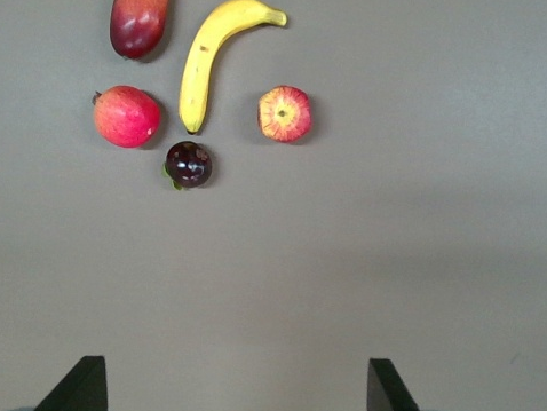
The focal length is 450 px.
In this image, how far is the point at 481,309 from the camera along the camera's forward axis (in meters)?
0.624

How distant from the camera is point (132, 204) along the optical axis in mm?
621

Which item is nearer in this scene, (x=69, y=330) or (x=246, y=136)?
(x=246, y=136)

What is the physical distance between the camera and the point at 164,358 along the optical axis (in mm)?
654

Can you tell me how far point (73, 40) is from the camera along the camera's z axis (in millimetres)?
590

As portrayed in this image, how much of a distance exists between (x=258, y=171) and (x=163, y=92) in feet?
0.545

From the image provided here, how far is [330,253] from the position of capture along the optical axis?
2.036 ft

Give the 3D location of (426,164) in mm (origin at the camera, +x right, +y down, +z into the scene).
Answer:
(204, -55, 598)

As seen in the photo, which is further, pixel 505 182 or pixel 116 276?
pixel 116 276

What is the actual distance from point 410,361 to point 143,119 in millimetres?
498

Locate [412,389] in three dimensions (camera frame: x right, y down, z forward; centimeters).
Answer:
(20.4, 27.0, 64.6)

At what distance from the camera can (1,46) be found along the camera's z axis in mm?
594

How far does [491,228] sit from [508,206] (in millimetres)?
36

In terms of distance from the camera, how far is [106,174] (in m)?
0.616

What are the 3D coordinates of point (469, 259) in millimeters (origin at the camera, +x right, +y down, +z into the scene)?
(271, 74, 614)

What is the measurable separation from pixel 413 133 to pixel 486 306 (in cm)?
26.5

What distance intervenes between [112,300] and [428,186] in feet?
1.564

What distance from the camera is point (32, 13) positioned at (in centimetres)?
58.6

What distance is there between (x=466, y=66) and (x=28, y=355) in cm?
75.0

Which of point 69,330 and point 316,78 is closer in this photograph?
point 316,78

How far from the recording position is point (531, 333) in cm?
62.7
